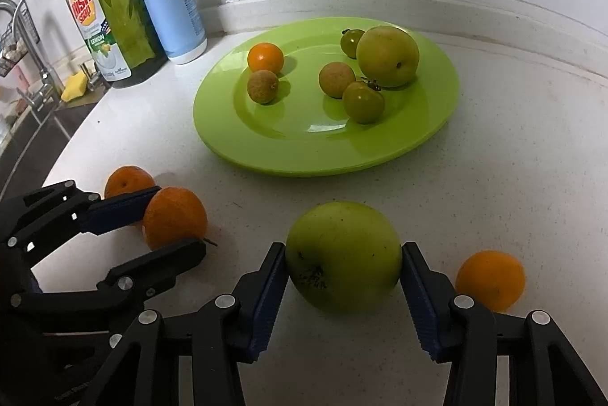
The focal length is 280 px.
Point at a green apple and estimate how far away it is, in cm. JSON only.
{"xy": [343, 251], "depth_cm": 9.6}
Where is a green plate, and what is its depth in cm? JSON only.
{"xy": [303, 134], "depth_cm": 18.9}
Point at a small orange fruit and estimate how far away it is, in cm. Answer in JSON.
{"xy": [264, 55], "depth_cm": 21.6}
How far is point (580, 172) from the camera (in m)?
0.161
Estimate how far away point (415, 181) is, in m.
0.168
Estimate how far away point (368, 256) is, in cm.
9.6
